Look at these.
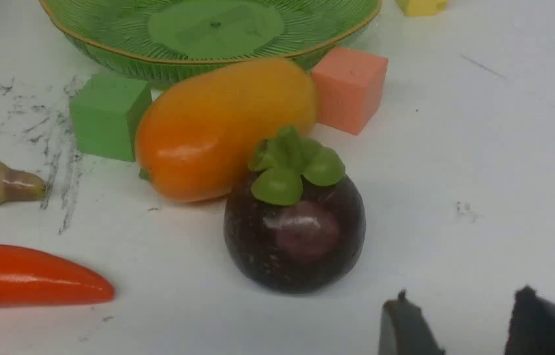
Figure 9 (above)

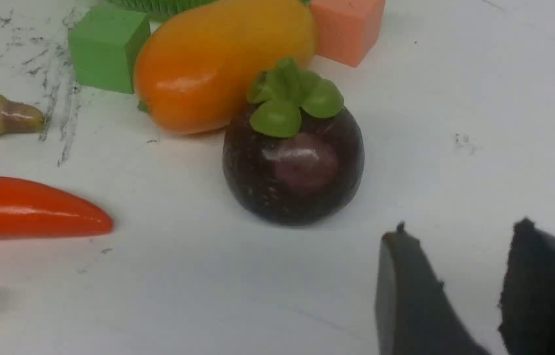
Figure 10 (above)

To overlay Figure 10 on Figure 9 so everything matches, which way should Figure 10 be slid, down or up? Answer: down
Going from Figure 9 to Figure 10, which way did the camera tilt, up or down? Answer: down
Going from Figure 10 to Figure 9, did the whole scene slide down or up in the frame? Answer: down
